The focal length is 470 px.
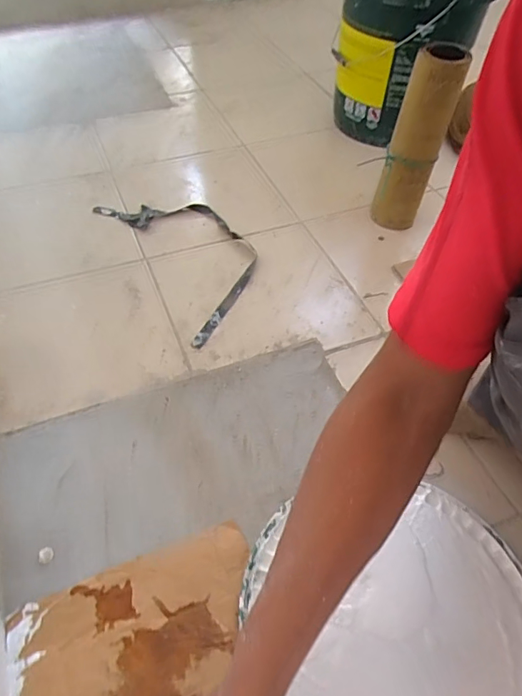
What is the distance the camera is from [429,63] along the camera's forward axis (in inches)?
26.59

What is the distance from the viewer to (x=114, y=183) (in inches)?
38.04

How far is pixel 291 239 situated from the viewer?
878 millimetres

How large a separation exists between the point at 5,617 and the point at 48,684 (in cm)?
7.9

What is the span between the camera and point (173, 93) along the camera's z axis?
4.190 feet

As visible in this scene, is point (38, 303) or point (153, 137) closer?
point (38, 303)

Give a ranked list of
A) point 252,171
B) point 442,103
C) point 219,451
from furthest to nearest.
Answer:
point 252,171 > point 442,103 > point 219,451

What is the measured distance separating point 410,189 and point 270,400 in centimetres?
45.6

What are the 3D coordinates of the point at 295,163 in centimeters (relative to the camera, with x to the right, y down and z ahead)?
(8.2, -44.4, 113.8)

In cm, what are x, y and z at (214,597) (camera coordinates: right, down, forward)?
(-4.9, 26.2, 48.2)

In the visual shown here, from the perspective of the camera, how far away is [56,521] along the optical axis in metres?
0.533

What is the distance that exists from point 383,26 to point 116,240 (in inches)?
24.28

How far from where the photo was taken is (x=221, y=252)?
84.6 centimetres

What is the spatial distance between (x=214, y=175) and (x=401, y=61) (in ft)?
1.395

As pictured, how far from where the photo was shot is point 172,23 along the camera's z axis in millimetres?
1620

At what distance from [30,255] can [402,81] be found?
80.5 cm

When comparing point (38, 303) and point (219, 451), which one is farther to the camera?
point (38, 303)

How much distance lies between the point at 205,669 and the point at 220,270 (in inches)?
22.93

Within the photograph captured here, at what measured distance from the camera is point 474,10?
862 mm

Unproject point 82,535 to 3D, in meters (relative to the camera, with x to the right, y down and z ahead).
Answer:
(-0.204, 0.215, 0.528)

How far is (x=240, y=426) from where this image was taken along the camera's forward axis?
619mm

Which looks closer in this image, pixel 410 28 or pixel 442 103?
pixel 442 103

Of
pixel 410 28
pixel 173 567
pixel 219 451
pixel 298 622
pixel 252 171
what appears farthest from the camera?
pixel 252 171
